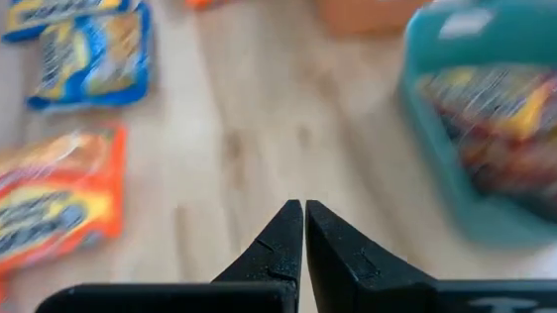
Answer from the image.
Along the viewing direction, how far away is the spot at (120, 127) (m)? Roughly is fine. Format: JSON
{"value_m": 0.30}
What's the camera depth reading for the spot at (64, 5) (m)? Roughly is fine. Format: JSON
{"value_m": 0.36}
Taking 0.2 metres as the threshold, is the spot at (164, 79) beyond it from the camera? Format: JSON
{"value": true}
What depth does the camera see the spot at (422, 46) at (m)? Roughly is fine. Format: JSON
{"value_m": 0.30}
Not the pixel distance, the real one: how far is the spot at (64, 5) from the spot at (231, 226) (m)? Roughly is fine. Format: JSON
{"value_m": 0.32}
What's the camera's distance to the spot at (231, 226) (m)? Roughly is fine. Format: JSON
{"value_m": 0.26}
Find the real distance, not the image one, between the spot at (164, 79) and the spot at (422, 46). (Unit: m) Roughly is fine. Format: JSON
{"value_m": 0.26}
